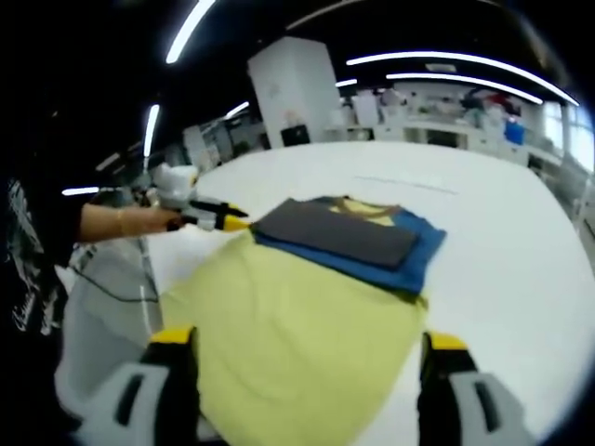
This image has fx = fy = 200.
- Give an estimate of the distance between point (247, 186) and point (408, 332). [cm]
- Roughly 68.7 cm in a straight line.
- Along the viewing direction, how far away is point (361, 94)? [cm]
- Depth: 186.3 cm.
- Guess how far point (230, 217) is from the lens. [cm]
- I'd estimate 35.2 cm.
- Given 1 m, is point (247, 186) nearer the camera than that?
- Yes
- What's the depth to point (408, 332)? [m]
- Point (408, 332) sits about 0.160 m away.
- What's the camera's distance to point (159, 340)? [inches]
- Point (159, 340) sits about 2.7 in away.
